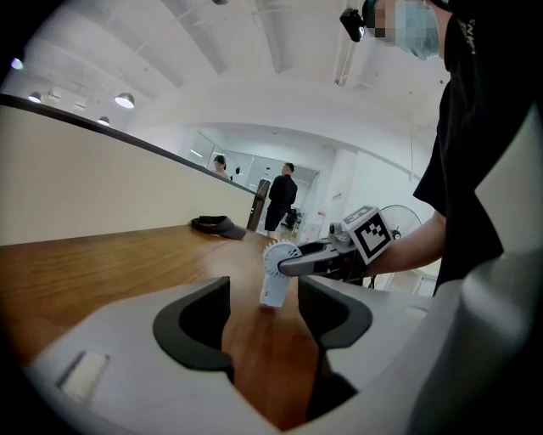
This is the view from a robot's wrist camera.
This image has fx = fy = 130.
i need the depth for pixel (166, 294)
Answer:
6.3 cm.
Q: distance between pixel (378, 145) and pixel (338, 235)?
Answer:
233.2 cm.
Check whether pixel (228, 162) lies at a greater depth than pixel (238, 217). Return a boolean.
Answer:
True
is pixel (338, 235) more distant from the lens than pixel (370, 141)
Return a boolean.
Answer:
False
